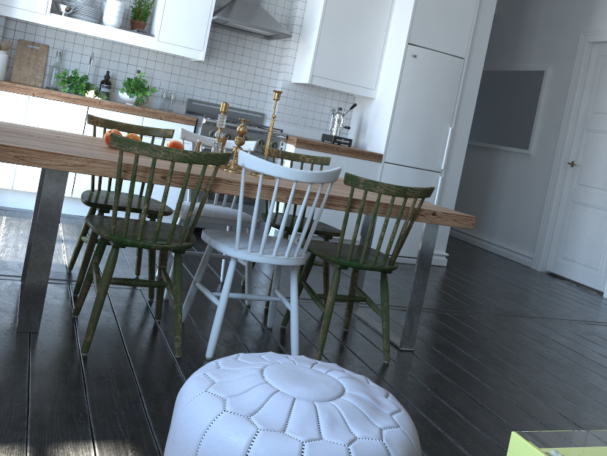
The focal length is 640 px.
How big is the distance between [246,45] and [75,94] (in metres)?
1.57

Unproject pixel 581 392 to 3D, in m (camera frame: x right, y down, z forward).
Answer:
(1.32, 0.77, 3.17)

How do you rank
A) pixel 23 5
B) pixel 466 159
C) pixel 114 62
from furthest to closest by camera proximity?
pixel 466 159 → pixel 114 62 → pixel 23 5

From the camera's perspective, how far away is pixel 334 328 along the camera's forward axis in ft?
11.1

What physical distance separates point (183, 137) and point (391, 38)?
2542mm

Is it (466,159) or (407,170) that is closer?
(407,170)

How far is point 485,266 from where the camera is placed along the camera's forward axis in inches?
245

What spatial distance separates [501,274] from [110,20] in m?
4.02

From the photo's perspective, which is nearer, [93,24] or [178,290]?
[178,290]

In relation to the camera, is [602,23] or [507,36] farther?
[507,36]

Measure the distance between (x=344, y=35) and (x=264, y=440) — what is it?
4.37m

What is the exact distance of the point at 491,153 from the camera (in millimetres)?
7445

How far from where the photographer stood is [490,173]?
7.43 metres

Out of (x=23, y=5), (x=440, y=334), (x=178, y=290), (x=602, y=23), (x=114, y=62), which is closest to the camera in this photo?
(x=178, y=290)

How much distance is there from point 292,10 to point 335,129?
113cm

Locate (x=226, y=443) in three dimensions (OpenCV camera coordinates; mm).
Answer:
(-158, 437, 1389)

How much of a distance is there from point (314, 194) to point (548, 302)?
10.3 feet

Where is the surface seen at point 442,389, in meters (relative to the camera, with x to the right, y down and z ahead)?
(0.59, 0.68, 2.85)

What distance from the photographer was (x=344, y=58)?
5274 mm

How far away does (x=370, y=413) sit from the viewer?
154 cm

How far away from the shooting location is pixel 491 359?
3393mm

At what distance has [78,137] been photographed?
3.09 meters

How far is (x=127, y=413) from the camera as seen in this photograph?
210 centimetres
